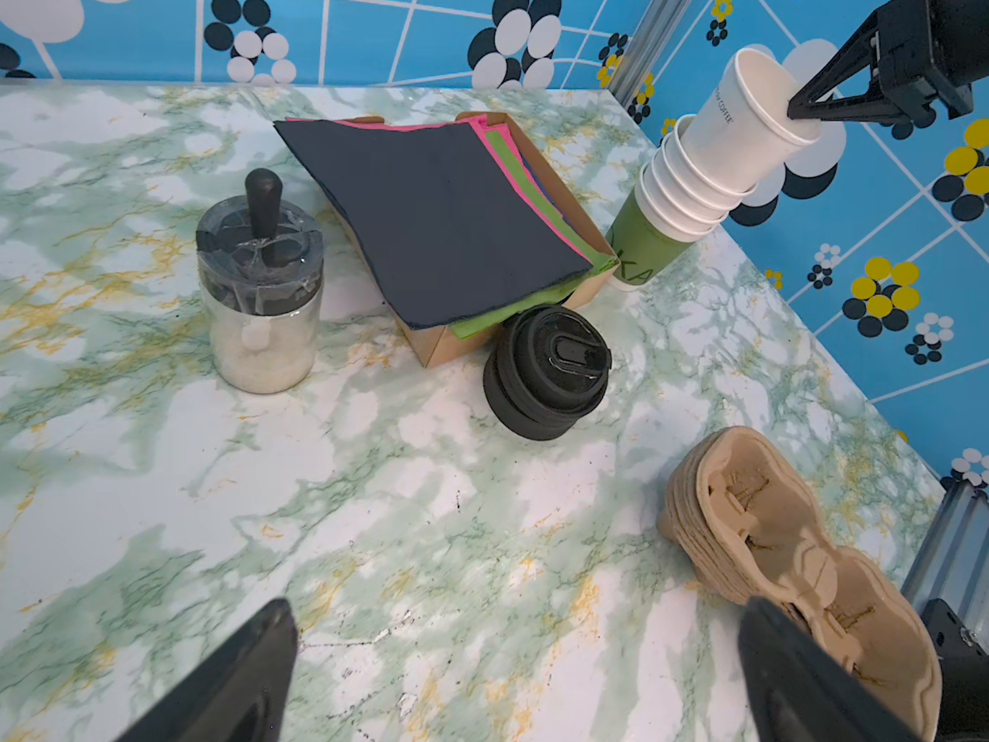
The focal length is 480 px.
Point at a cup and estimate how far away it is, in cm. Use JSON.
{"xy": [741, 138], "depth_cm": 38.7}
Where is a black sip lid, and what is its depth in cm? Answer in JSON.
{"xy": [550, 356], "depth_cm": 35.6}
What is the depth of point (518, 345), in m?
0.355
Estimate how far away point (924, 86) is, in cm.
30.9
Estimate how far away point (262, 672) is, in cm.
8.3
